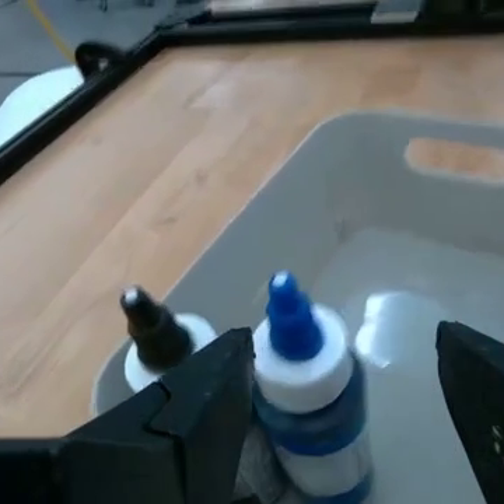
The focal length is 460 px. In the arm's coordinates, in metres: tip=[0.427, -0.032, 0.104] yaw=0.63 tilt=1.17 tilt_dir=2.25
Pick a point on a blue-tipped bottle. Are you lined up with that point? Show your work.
Blue-tipped bottle: pixel (304, 378)
Going straight down, the gripper lands at: (346, 381)
Gap right in the picture ≈ -0.010 m
Gap up in the picture ≈ -0.002 m
Picture right, in the arm's axes = (cos(yaw), sin(yaw)) = (cos(0.63), sin(0.63)) = (0.808, 0.589)
Picture up, in the arm's axes = (-sin(yaw), cos(yaw)) = (-0.589, 0.808)
Move = gap right × picture right + gap up × picture up = -0.010 × (0.808, 0.589) + (-0.002) × (-0.589, 0.808) = (-0.007, -0.008) m
Goal = tip + move = (0.427, -0.032) + (-0.007, -0.008) = (0.420, -0.040) m
Distance to move = √((-0.007)² + (-0.008)²) = 0.011 m
Lined up (within 0.02 m)? 0.011 < 0.02, so yes
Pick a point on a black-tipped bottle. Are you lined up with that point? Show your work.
Black-tipped bottle: pixel (160, 336)
Going straight down, the gripper lands at: (346, 381)
Gap right in the picture ≈ -0.046 m
Gap up in the picture ≈ 0.004 m
Picture right, in the arm's axes = (cos(yaw), sin(yaw)) = (cos(0.63), sin(0.63)) = (0.808, 0.589)
Picture up, in the arm's axes = (-sin(yaw), cos(yaw)) = (-0.589, 0.808)
Move = gap right × picture right + gap up × picture up = -0.046 × (0.808, 0.589) + 0.004 × (-0.589, 0.808) = (-0.040, -0.024) m
Goal = tip + move = (0.427, -0.032) + (-0.040, -0.024) = (0.387, -0.056) m
Distance to move = √((-0.040)² + (-0.024)²) = 0.047 m
Lined up (within 0.02 m)? 0.047 ≥ 0.02, so no
